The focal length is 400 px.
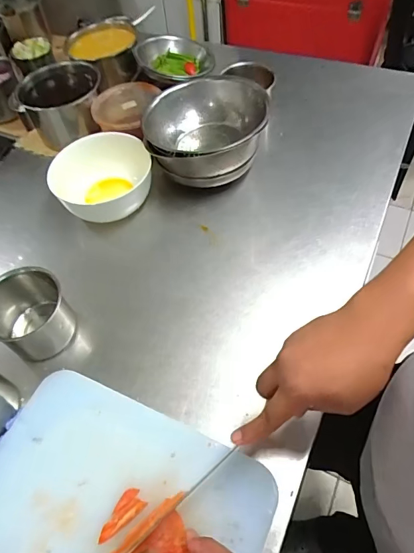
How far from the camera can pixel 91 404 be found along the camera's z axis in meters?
0.531

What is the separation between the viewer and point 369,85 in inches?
36.35

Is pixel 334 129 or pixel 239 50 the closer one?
pixel 334 129

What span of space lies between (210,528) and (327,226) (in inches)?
19.96

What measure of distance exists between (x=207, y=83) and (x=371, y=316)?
59.2cm

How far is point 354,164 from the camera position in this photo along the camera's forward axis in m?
0.801

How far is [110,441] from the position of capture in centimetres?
50.8

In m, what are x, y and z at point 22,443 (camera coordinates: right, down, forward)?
(-0.238, 0.215, 0.510)

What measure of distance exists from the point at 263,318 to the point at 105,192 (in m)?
0.389

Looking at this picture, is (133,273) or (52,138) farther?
(52,138)

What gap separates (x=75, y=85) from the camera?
2.826 feet

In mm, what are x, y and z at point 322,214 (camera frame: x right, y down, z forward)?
(210, -113, 728)

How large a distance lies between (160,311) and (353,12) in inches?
62.95

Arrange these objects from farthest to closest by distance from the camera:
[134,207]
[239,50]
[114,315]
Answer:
[239,50] > [134,207] > [114,315]

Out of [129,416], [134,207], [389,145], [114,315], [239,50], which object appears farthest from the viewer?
[239,50]

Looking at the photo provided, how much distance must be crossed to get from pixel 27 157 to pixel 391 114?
2.638 ft

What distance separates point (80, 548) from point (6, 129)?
0.981 metres

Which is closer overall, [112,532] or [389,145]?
[112,532]

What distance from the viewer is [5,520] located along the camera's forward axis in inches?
18.03

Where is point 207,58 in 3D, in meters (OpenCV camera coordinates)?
(0.001, -0.469, 0.867)

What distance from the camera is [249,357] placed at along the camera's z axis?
582 mm

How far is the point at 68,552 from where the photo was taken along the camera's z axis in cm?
44.4

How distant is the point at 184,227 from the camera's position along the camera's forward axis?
0.738m
